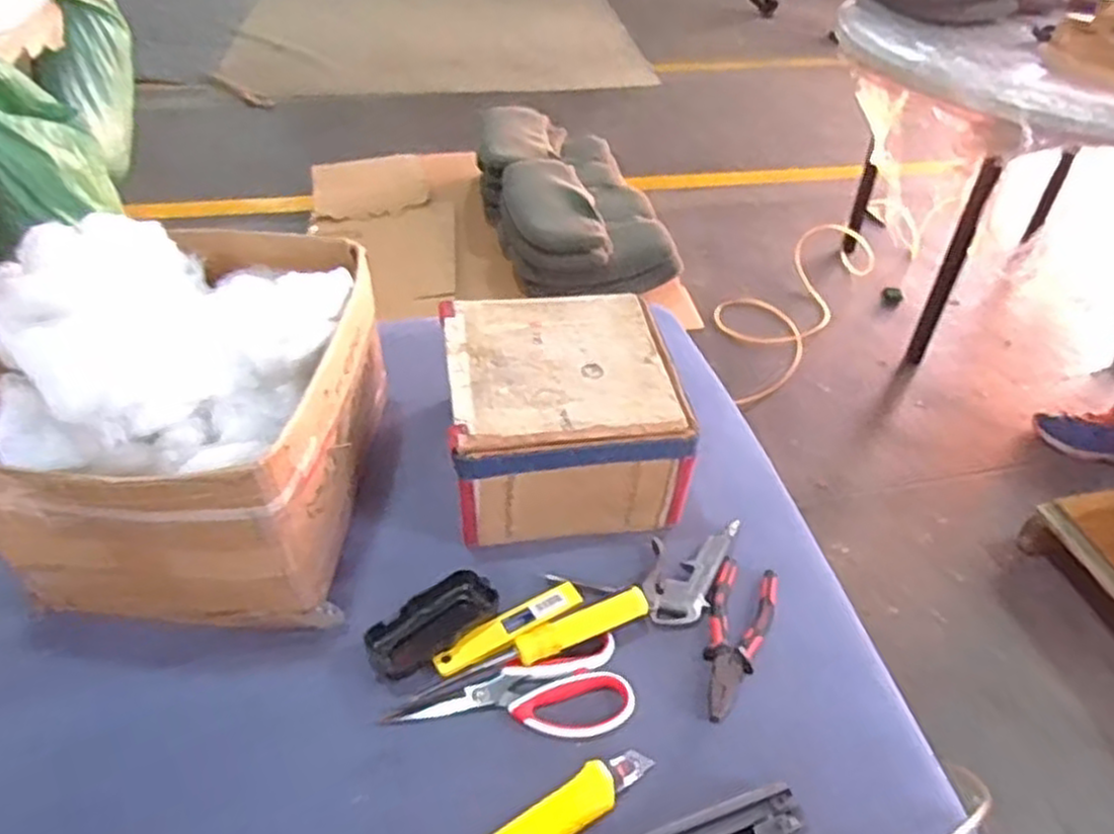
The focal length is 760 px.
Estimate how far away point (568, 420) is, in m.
0.688
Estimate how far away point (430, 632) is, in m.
0.625
